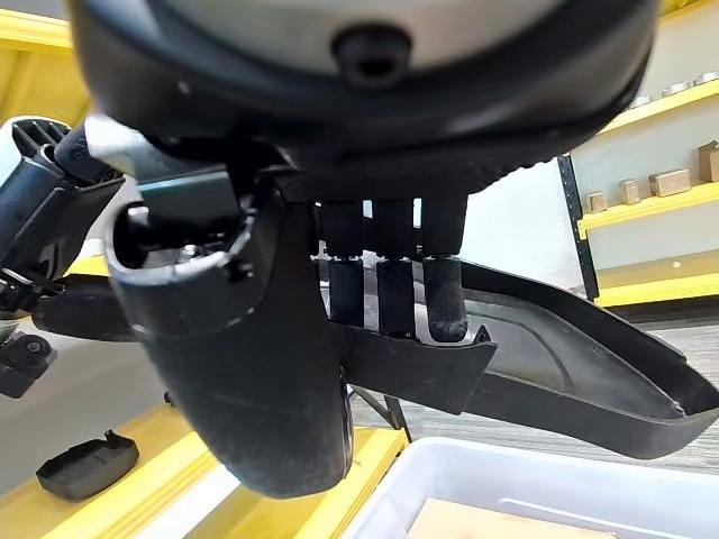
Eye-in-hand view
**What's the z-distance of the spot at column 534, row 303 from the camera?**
23.7 centimetres

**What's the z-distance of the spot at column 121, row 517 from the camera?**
52.9 centimetres

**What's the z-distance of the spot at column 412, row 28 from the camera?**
4.2 centimetres

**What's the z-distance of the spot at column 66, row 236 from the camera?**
18.7 centimetres

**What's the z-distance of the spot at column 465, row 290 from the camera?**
24.1 centimetres

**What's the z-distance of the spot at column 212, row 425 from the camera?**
7.2 centimetres

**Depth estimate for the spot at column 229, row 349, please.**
6.4 centimetres

